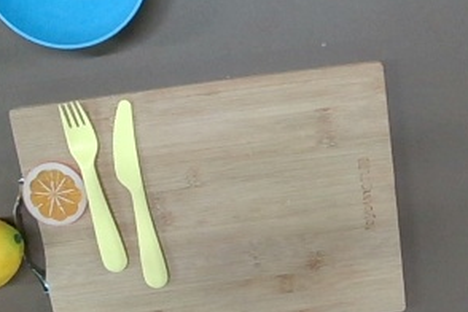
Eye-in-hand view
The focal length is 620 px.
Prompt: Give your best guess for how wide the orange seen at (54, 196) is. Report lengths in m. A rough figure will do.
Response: roughly 0.06 meters

